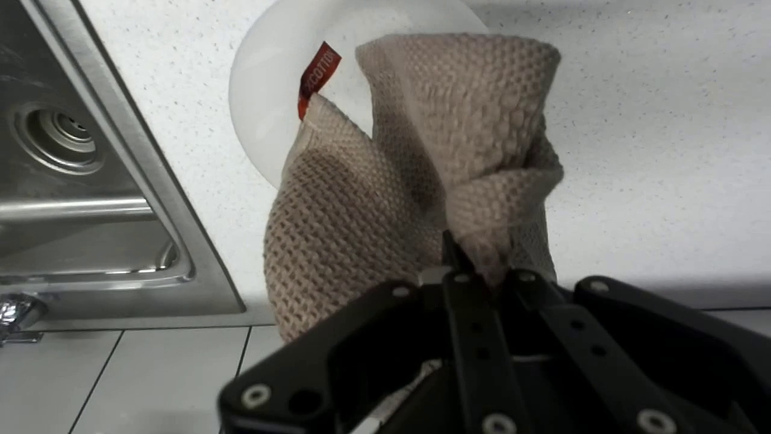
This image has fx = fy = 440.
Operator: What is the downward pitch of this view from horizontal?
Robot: 45 degrees
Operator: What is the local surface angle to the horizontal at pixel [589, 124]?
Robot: 0 degrees
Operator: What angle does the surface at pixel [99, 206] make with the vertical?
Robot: 57 degrees
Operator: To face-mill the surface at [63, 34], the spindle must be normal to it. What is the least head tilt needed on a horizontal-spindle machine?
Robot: 83 degrees
